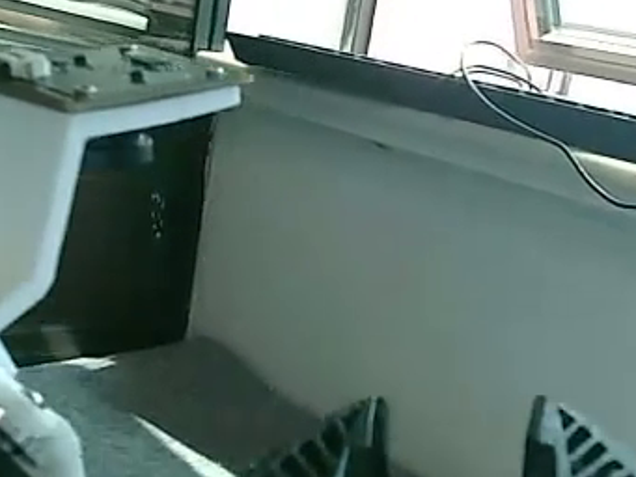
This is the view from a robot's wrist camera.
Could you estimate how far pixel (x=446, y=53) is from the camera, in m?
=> 0.932
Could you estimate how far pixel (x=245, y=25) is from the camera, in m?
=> 0.803
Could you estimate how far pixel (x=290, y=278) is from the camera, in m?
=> 0.723
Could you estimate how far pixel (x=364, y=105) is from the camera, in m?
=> 0.596
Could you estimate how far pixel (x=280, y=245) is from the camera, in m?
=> 0.730
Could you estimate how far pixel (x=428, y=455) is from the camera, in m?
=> 0.617
